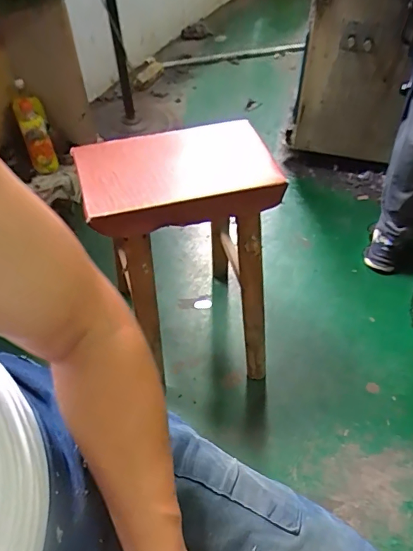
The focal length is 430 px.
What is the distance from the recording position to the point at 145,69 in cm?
231.5

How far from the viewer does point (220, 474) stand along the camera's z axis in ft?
1.364

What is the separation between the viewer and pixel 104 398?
34.8cm

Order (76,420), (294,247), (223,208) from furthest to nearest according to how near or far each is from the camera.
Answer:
1. (294,247)
2. (223,208)
3. (76,420)

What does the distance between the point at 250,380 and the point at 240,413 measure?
0.305 ft

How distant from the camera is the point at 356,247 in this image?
147.7 cm

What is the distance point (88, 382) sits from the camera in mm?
349

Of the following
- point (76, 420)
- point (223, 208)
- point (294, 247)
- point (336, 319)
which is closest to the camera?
point (76, 420)

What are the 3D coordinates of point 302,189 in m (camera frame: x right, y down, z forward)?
(0.367, -0.291, 1.715)

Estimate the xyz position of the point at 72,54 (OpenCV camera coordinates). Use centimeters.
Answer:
(-40.7, -64.5, 152.9)

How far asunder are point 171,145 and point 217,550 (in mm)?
771

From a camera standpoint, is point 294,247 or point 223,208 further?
point 294,247

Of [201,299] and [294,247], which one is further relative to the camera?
[294,247]

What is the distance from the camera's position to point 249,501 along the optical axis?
404mm

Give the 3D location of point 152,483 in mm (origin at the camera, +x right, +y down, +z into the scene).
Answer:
(-45, 176, 332)

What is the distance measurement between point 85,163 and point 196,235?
65.4 cm

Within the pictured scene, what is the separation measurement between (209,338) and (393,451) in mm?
570

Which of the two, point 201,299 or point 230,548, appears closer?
point 230,548

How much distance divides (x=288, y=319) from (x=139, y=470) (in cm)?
100.6

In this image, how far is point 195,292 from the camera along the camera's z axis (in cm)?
134.9

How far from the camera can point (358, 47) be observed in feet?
5.029

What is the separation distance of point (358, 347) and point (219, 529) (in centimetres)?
95.5

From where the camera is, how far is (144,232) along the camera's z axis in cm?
83.4
